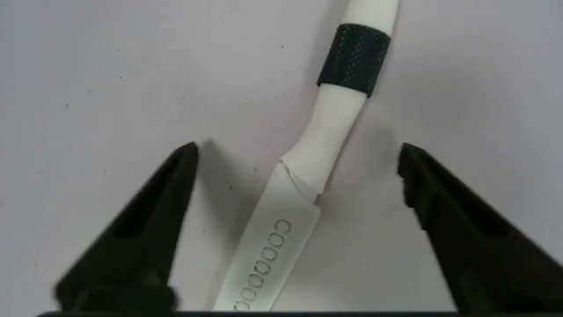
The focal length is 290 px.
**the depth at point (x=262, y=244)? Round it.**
13 centimeters

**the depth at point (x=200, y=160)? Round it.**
13 centimeters

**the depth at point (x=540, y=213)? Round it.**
13 centimeters

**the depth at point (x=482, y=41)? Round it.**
12 centimeters

